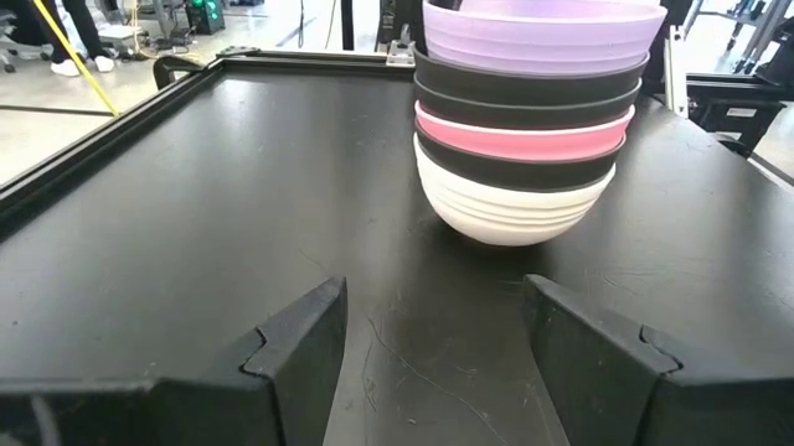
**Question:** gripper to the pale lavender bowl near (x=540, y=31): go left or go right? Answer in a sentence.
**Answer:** With the gripper as reference, the pale lavender bowl near (x=540, y=31) sits to the right.

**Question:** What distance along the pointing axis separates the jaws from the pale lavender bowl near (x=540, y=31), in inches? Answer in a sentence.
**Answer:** Along where the gripper points, the separation between its tips and the pale lavender bowl near (x=540, y=31) is 4.3 inches.

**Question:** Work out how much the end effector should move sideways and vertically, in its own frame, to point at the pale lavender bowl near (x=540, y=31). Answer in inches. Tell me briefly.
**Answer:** Go 2.2 inches to the right and 3.1 inches up.

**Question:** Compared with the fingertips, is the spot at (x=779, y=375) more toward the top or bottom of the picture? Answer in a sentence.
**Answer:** The spot at (x=779, y=375) is nearer the bottom of the picture than the fingertips.

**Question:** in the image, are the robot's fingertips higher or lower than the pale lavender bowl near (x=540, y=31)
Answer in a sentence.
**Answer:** In the image, the robot's fingertips appear lower than the pale lavender bowl near (x=540, y=31).

